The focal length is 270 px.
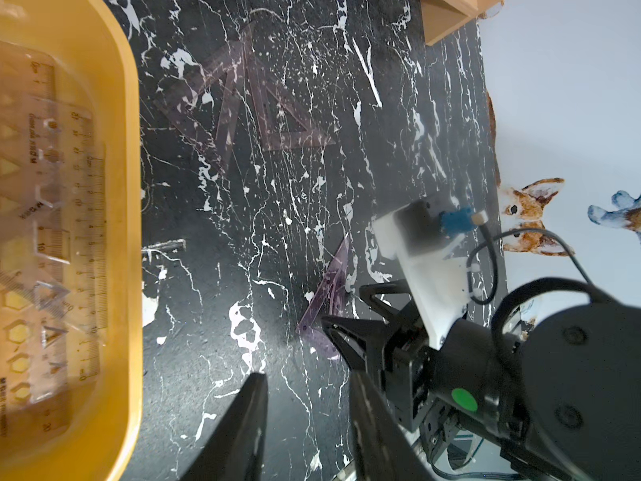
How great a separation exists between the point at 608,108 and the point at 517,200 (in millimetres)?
184

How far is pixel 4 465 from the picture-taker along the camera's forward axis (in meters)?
0.136

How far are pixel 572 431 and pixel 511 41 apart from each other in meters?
0.652

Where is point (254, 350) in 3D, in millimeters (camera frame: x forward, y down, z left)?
(233, 89, 58)

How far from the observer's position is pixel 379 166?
13.36 inches

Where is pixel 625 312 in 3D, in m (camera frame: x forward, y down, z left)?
(0.118, 0.028, -0.128)

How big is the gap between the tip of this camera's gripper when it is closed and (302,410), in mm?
197

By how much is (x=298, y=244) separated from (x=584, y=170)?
0.558 metres

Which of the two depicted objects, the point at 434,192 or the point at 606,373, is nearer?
the point at 606,373

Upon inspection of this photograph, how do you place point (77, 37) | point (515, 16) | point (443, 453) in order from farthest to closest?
1. point (515, 16)
2. point (443, 453)
3. point (77, 37)

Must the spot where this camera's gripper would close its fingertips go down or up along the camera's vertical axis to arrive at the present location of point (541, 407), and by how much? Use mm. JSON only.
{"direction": "down", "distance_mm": 18}

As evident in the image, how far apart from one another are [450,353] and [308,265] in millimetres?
138

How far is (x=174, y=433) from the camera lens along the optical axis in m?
0.194

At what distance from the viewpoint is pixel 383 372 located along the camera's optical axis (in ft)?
0.688

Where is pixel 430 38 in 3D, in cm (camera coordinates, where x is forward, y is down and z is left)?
(40.5, -28.4, -16.5)

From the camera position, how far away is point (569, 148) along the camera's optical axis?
1.651ft

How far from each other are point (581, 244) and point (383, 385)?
54.5 cm

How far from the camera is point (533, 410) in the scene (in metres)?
0.121

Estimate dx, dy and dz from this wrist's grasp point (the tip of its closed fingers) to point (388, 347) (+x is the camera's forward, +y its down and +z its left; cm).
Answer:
(11.1, 2.7, -5.4)

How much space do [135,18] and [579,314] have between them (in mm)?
310

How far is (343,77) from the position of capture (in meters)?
0.304

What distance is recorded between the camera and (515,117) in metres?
0.548

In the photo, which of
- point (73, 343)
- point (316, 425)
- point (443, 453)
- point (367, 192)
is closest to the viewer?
point (73, 343)

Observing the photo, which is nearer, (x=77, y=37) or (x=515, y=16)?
(x=77, y=37)

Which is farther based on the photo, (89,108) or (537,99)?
(537,99)

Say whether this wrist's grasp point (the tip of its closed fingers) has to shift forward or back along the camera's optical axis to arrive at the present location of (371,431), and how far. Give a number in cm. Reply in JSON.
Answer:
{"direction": "back", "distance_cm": 2.4}

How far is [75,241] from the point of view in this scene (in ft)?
0.517
